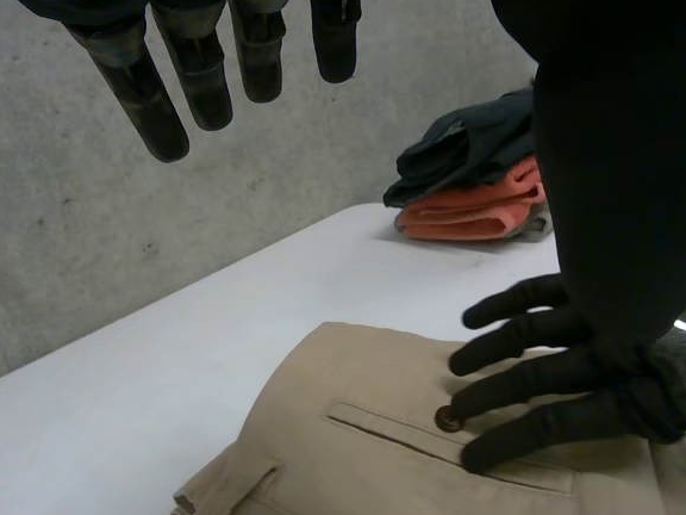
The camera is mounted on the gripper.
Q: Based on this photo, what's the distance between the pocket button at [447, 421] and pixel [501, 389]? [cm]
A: ~3.8 centimeters
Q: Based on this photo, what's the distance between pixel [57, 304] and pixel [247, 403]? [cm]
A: ~34.4 centimeters
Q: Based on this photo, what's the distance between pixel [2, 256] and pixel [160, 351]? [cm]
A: ~21.5 centimeters
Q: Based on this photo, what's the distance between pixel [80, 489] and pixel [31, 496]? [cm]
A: ~3.8 centimeters
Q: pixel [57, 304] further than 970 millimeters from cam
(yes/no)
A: No
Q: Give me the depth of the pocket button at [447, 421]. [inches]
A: ~10.0 inches
